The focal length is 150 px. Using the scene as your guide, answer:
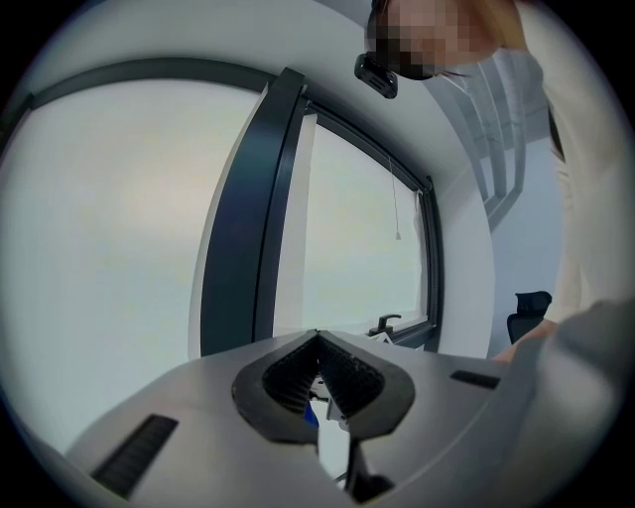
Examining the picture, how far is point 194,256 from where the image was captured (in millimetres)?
245

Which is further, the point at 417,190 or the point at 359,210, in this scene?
the point at 417,190

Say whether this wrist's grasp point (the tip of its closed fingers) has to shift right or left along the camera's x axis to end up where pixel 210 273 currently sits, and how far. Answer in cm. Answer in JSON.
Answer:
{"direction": "left", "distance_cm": 15.9}

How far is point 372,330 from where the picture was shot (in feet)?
1.465

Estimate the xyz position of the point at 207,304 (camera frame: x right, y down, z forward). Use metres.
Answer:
(-0.153, 0.069, 0.178)

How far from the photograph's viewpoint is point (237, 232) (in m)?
0.211

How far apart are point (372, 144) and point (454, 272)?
72.1cm

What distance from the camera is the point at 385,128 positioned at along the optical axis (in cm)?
51.6

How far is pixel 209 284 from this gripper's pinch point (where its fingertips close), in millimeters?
176

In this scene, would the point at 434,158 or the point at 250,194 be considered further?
the point at 434,158

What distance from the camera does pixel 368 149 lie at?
1.724 feet

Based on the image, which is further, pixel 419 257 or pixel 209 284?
pixel 419 257

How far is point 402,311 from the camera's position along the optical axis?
58.5 cm

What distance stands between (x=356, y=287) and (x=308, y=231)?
23.4 cm

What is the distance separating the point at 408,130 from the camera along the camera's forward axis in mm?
496

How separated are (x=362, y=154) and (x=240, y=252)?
0.638m

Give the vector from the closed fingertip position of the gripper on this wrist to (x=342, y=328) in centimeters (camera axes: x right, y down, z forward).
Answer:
(7.0, 17.0, 31.2)

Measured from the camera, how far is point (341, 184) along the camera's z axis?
479 millimetres

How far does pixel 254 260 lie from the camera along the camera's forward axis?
0.221 metres

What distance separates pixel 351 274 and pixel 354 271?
0.053ft

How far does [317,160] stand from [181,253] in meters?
0.455

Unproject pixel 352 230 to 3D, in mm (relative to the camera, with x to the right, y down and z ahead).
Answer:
(117, -81, 479)

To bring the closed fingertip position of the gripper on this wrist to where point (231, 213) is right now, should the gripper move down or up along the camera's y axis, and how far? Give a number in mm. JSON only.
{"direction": "up", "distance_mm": 118}

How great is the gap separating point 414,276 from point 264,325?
708 millimetres

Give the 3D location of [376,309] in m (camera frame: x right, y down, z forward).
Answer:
(0.215, 0.194, 0.502)

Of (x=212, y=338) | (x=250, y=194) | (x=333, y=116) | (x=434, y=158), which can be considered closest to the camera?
(x=212, y=338)

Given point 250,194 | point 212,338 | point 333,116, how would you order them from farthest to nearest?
point 333,116
point 250,194
point 212,338
